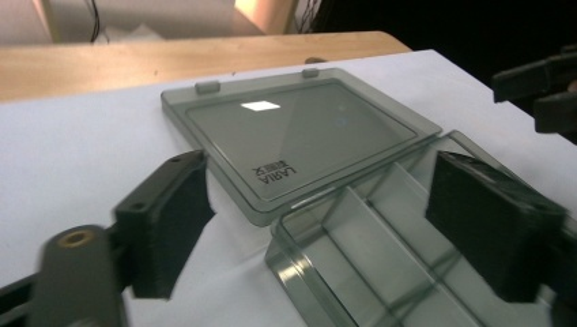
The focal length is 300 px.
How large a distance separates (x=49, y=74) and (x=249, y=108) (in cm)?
16.9

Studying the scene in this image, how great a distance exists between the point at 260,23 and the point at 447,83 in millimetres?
1802

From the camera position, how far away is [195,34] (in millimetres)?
1714

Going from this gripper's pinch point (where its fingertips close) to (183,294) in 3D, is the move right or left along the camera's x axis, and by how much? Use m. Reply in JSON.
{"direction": "left", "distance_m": 0.061}

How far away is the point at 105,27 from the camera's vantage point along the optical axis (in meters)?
1.51

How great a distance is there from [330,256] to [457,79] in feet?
1.30

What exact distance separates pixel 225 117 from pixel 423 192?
15.4 centimetres

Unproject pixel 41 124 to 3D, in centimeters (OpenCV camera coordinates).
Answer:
(-15.7, -2.5, 18.6)

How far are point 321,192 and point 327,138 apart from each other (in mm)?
107

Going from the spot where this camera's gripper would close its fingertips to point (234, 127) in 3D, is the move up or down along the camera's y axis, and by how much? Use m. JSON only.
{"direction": "up", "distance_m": 0.031}

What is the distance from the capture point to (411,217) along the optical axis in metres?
0.19

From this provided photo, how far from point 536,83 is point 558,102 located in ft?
0.21

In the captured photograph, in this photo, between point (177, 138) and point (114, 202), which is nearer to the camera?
point (114, 202)

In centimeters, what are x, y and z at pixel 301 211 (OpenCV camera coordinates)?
(0.7, 2.4, 15.2)

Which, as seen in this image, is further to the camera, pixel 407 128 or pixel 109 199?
pixel 407 128

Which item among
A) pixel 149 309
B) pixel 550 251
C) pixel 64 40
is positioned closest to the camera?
pixel 550 251

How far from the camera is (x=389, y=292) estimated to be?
16.2 centimetres

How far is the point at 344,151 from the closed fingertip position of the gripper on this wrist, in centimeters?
14.8

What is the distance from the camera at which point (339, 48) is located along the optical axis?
17.76 inches

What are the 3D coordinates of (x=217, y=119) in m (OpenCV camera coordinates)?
(-0.056, -0.035, 0.231)

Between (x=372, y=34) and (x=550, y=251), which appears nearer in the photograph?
(x=550, y=251)

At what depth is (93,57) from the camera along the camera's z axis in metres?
0.27

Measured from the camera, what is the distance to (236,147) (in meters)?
0.22

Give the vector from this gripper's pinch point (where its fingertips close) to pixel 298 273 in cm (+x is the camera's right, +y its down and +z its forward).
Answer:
(-0.5, 4.7, 2.1)

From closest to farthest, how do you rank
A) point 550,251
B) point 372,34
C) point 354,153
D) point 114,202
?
point 550,251, point 114,202, point 354,153, point 372,34

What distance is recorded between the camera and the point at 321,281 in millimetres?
126

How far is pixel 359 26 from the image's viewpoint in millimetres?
1248
